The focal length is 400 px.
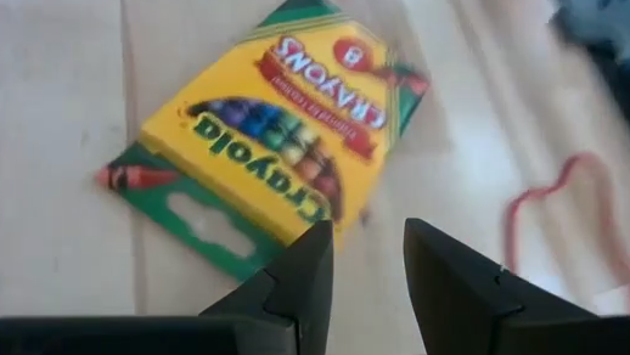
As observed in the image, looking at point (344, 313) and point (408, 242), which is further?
point (344, 313)

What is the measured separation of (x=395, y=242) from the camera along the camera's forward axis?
0.482ft

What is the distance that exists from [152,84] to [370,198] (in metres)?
0.088

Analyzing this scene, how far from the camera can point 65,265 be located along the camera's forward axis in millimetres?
110

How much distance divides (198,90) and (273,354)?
0.109m

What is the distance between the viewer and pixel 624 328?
0.035 metres

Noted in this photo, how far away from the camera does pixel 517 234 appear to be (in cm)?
16.9

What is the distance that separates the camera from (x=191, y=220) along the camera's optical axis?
125 millimetres

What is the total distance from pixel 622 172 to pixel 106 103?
259 mm

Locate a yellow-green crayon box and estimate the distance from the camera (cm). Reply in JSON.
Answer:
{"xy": [275, 128], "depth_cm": 13.6}

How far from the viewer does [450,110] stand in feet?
0.608

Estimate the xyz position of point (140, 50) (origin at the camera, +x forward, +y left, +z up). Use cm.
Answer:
(14.2, 6.2, 4.5)

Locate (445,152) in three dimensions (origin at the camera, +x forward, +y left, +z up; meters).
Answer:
(0.173, -0.059, 0.011)

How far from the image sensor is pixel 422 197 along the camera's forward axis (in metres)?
0.159

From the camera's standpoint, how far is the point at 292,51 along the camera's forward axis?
0.496ft

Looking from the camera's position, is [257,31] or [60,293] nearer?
[60,293]

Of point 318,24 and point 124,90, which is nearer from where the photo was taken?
point 124,90

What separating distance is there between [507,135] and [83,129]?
18.2cm
